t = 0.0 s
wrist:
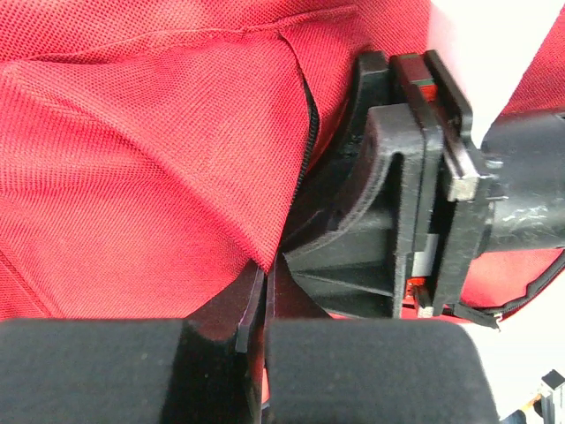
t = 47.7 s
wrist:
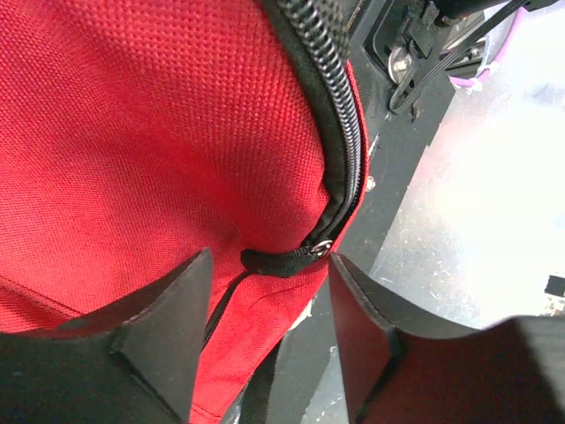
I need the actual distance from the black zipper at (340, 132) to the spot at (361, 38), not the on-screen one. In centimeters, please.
I get 20.0 centimeters.
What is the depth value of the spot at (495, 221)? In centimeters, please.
Looks like 41.3 centimeters.
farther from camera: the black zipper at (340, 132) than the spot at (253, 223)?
no
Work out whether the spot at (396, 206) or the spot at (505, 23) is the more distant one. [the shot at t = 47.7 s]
The spot at (505, 23) is deeper.
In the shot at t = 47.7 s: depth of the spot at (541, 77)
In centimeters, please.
About 43.4 centimeters.
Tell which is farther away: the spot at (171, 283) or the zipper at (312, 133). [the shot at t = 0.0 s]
I think the spot at (171, 283).
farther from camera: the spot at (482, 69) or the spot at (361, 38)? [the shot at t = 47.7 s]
Farther: the spot at (482, 69)
